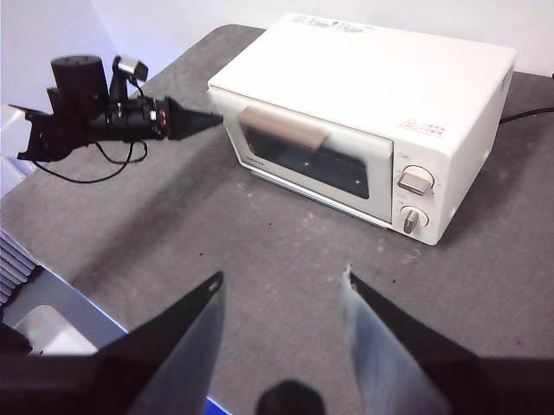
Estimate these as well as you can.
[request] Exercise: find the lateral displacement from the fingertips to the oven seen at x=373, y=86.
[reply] 0.113 m right
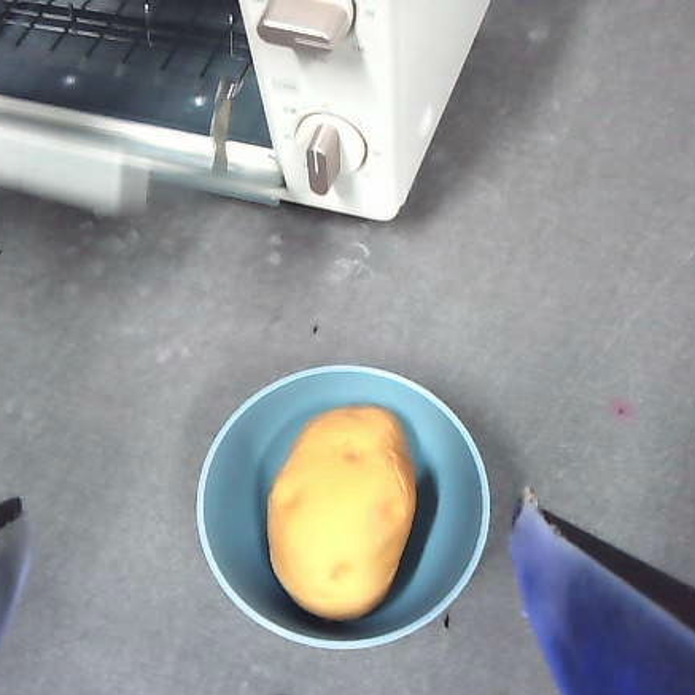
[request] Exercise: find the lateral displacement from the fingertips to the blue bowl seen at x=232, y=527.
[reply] 0.016 m left
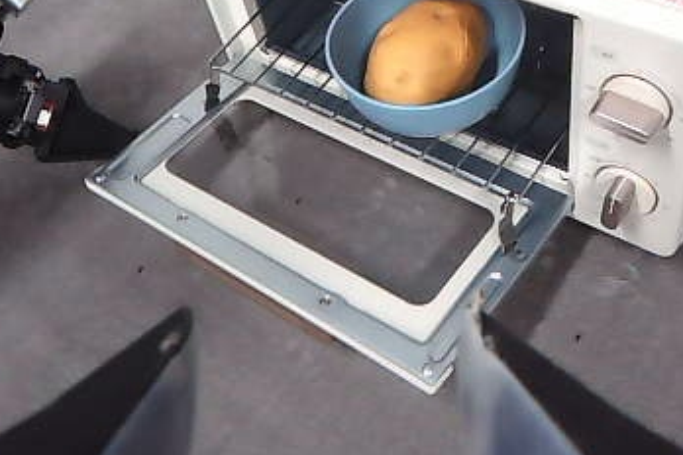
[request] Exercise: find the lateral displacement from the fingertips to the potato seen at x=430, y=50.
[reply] 0.060 m right
